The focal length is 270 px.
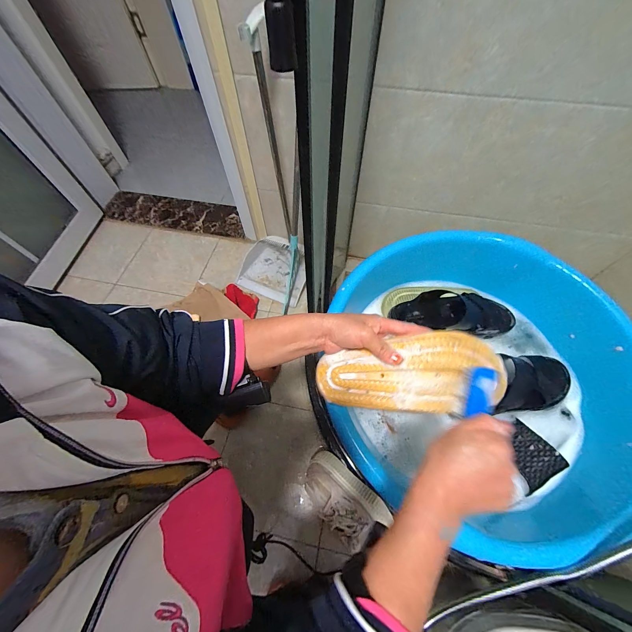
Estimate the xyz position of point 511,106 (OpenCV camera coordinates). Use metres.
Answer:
(0.422, -0.453, 0.591)

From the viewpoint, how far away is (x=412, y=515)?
0.857 feet

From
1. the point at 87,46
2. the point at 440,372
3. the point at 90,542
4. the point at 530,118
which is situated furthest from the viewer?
the point at 87,46

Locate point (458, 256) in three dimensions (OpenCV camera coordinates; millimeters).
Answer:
(336, -140, 647)

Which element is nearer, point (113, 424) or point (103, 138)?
point (113, 424)

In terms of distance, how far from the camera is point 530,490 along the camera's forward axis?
1.556 feet

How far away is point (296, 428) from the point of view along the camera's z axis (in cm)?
80.1

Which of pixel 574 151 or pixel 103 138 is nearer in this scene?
pixel 574 151

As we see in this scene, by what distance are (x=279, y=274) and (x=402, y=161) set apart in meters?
0.565

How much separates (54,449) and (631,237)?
1226mm

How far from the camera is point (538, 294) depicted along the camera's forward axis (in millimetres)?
616

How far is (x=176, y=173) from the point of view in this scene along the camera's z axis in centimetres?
160.3

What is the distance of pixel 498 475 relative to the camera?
0.274 meters

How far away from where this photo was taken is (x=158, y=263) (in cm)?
109.9

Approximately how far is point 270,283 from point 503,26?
84.9 cm

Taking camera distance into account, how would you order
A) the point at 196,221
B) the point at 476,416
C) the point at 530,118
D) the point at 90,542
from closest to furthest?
the point at 90,542
the point at 476,416
the point at 530,118
the point at 196,221

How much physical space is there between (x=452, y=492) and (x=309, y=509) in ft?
1.788

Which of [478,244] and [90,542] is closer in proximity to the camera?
[90,542]

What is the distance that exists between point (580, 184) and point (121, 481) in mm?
1070

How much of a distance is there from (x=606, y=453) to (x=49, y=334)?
788 mm

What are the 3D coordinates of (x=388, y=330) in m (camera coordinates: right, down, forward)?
(0.102, 0.021, 0.384)

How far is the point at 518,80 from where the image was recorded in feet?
1.807

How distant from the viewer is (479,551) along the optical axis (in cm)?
37.7
